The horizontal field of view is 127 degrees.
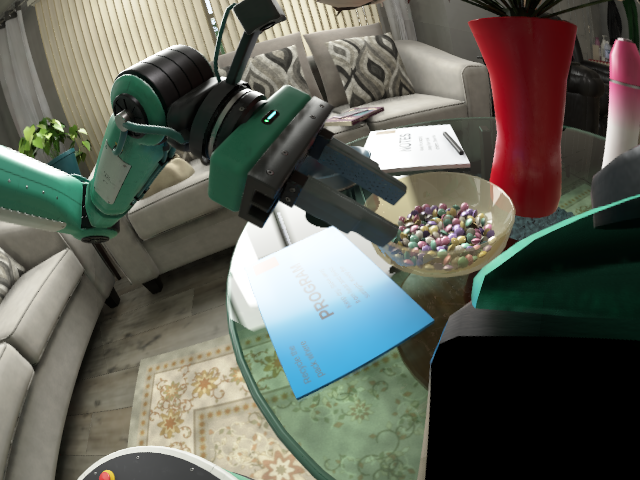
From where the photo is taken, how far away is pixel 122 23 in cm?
122.6

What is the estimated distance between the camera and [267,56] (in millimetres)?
1263

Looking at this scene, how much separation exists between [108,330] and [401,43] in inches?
93.96

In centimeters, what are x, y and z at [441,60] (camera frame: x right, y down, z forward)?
(66.3, -98.0, 126.3)

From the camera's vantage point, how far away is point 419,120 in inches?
44.51

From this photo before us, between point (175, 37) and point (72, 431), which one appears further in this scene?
point (175, 37)

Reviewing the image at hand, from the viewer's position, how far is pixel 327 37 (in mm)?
1388

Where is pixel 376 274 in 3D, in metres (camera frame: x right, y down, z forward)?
(0.058, 0.035, 0.288)

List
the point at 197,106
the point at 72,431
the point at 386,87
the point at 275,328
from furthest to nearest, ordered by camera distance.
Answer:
the point at 386,87 > the point at 72,431 > the point at 275,328 > the point at 197,106

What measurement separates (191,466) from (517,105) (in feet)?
2.258

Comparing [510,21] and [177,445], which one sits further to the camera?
[177,445]

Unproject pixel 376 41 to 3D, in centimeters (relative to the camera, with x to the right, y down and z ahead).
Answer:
(31.8, -111.8, 133.4)

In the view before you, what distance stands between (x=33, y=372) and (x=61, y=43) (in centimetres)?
213.4

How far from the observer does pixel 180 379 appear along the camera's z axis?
81.5cm

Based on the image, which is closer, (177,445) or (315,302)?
(315,302)

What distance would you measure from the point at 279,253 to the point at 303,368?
0.568 feet

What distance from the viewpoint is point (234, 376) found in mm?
795

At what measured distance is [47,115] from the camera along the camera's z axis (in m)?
1.297

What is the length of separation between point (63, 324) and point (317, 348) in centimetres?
120.5

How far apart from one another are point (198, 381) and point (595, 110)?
224.5 centimetres

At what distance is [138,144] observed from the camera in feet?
0.664

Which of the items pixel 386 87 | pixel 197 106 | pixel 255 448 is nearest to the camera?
pixel 197 106

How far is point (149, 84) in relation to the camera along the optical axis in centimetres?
15.6
